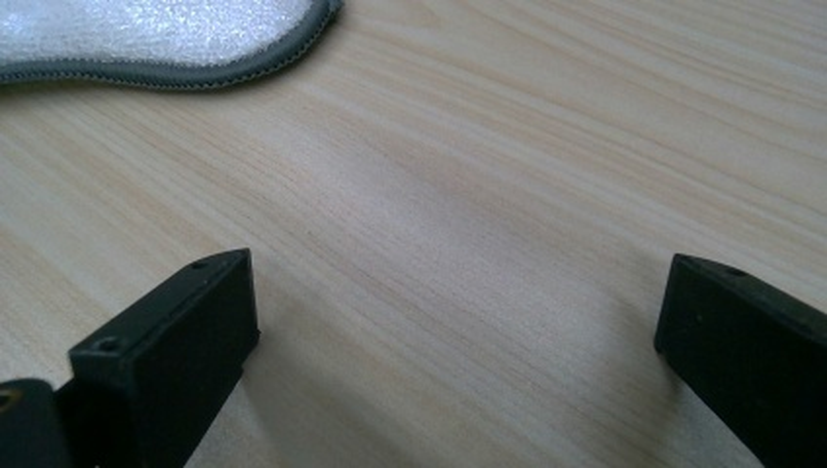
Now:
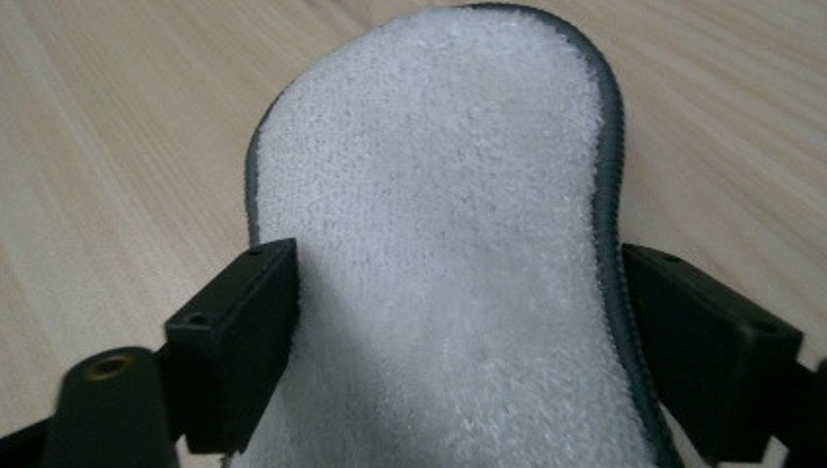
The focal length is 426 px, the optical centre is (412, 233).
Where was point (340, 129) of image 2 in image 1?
out of view
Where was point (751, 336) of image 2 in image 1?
on the gripper
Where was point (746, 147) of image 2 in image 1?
out of view
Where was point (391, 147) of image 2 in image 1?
out of view
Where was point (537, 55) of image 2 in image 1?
out of view
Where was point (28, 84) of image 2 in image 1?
out of view
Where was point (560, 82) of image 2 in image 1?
out of view
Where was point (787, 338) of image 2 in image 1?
on the gripper
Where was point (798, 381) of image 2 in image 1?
on the gripper
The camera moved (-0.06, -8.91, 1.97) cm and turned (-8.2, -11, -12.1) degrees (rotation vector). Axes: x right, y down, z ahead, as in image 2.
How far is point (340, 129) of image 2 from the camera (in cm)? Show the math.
Match in image 1: out of view, so can't triangulate
Depth by eye ≈ 10.3 cm
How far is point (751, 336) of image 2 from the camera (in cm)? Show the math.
Match in image 1: it moves with the camera, so can't triangulate
Depth by eye ≈ 5.9 cm
